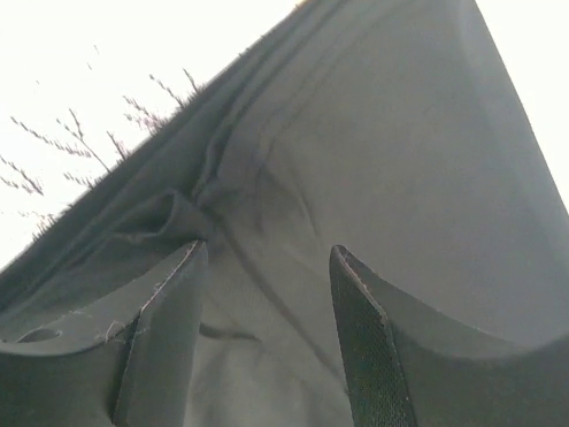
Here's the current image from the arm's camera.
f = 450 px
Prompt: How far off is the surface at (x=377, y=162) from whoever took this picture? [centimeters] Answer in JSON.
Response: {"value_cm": 17.5}

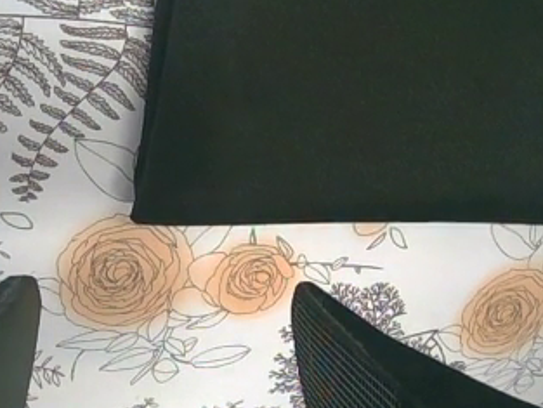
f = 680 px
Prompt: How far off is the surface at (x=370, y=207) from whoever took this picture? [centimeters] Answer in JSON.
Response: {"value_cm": 21.7}

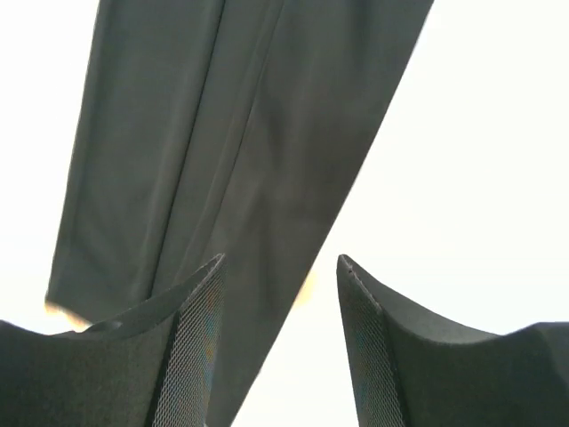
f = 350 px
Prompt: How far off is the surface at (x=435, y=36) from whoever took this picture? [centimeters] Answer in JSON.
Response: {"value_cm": 20.1}

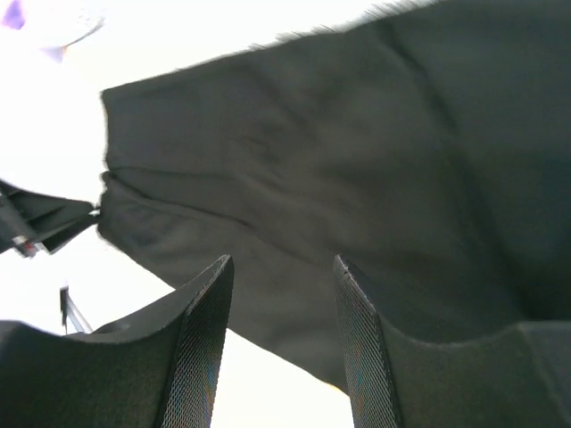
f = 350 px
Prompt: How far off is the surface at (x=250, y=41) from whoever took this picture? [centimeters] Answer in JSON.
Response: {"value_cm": 27.6}

